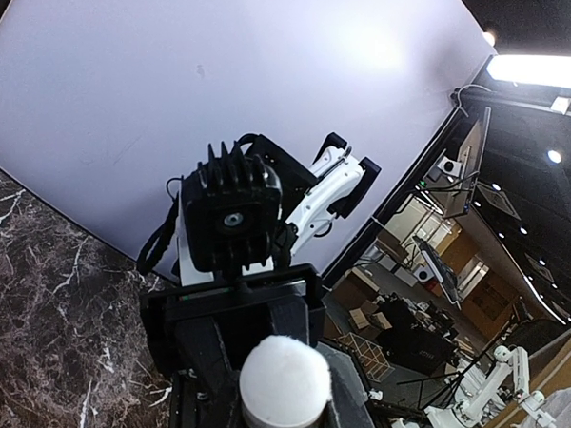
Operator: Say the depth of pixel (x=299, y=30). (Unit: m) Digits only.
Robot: 0.581
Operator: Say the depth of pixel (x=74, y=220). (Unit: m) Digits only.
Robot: 0.633
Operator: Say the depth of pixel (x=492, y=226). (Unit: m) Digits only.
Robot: 5.282
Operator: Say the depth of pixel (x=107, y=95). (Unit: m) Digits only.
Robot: 0.560
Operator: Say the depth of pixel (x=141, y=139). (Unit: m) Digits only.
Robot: 0.606
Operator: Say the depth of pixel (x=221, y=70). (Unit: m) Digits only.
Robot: 0.586
